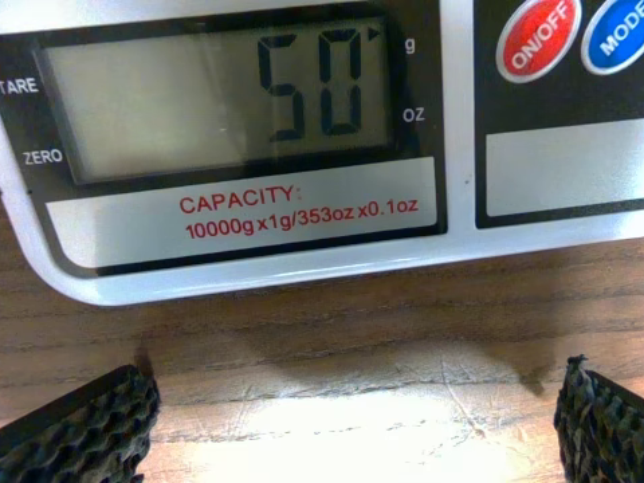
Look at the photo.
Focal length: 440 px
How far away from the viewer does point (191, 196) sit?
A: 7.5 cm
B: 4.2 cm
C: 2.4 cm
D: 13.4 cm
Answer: A
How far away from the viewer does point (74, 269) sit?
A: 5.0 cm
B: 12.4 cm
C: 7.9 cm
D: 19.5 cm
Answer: C
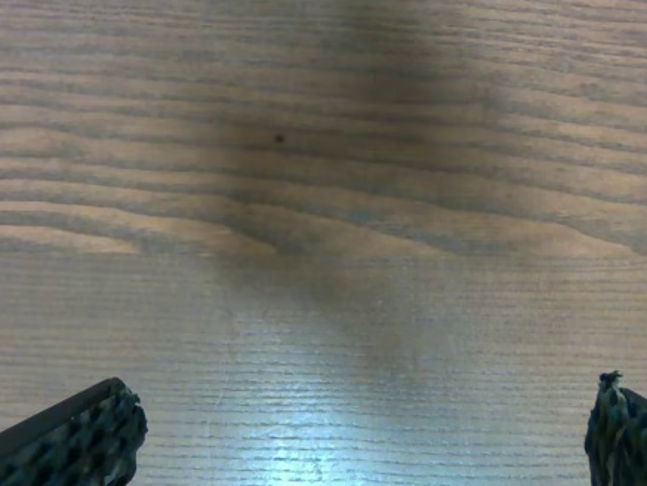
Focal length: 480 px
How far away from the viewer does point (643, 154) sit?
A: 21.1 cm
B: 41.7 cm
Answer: A
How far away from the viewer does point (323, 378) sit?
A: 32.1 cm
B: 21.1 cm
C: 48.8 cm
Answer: B
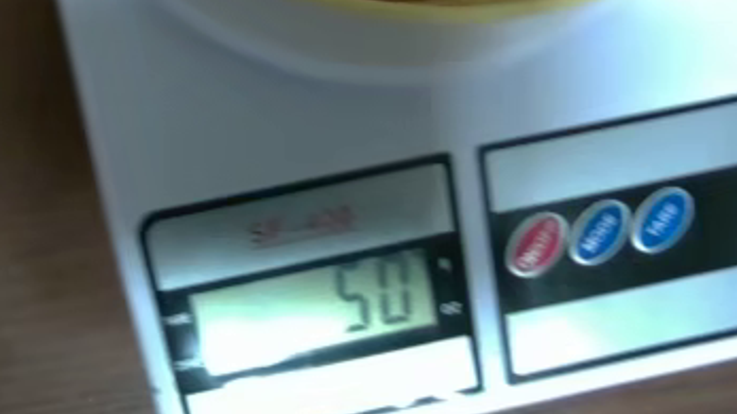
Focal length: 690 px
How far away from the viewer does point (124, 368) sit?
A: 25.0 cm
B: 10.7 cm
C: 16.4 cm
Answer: C
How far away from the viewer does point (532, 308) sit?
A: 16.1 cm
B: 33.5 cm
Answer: A
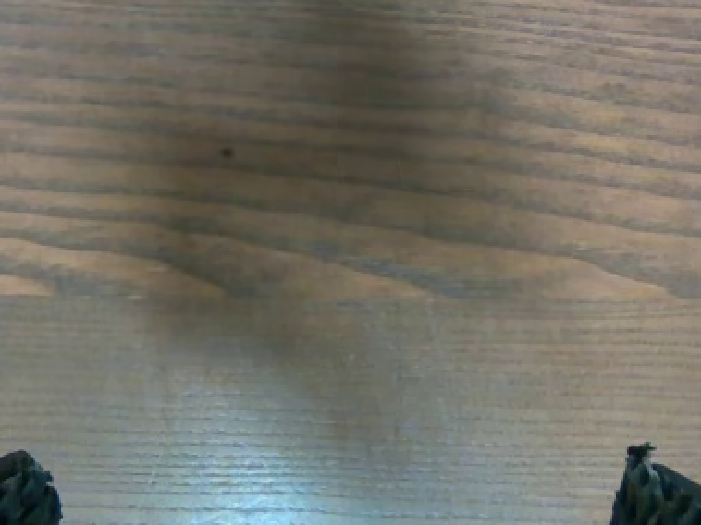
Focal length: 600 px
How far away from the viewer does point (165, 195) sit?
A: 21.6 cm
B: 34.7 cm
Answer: A
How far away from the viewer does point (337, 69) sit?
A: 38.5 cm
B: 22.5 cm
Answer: B
